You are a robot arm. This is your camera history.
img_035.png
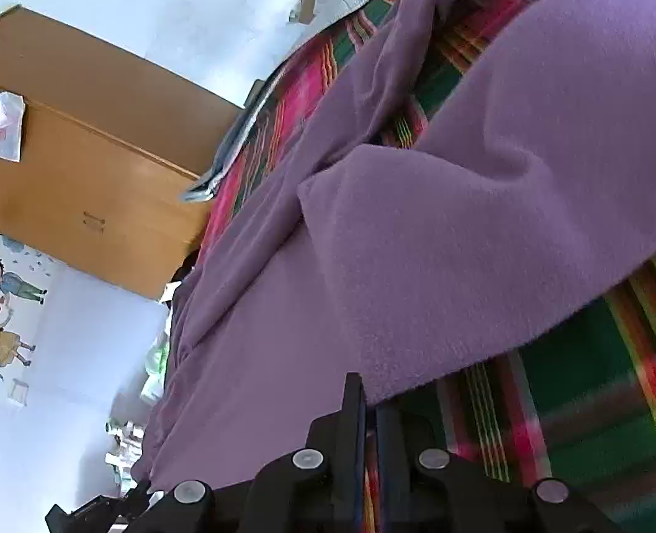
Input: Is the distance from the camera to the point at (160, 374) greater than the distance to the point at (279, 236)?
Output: Yes
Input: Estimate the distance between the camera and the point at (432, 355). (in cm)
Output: 10.4
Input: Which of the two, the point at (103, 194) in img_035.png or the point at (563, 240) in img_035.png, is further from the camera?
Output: point at (103, 194) in img_035.png
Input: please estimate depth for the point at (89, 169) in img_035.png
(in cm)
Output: 113.3
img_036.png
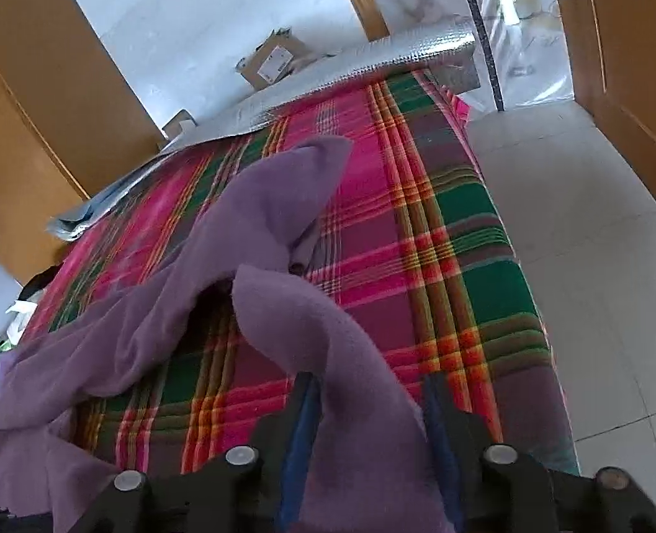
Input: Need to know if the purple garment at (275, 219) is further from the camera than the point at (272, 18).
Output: No
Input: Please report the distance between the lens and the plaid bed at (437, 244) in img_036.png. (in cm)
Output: 21.7
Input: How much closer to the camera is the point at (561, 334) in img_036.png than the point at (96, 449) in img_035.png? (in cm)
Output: 42.2
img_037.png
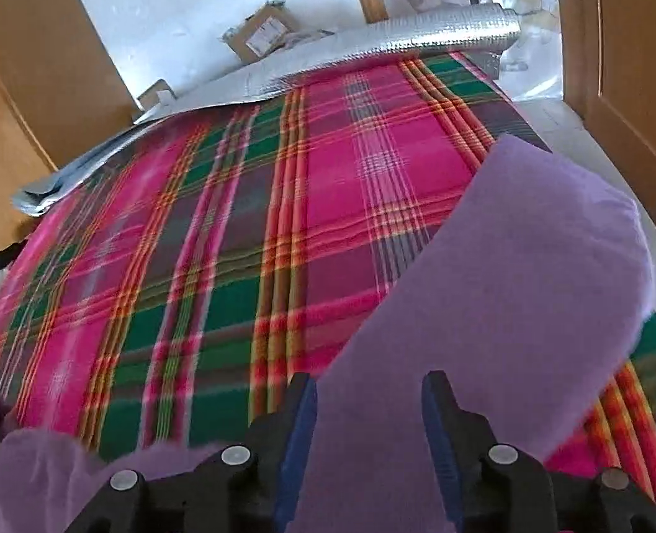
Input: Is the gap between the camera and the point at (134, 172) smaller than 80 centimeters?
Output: Yes
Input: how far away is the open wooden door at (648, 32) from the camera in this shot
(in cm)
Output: 60.8
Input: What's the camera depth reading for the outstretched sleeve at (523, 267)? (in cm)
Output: 15.7
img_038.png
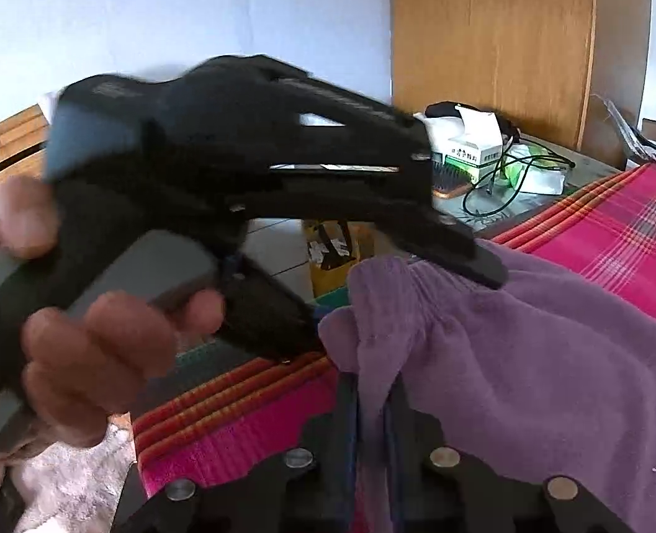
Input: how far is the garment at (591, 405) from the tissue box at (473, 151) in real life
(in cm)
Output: 56.0
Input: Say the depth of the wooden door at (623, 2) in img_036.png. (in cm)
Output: 64.0
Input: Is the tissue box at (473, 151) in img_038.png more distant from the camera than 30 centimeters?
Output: Yes
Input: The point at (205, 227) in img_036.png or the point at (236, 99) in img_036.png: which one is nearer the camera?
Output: point at (205, 227) in img_036.png
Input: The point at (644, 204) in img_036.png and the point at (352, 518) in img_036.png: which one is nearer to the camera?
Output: point at (352, 518) in img_036.png
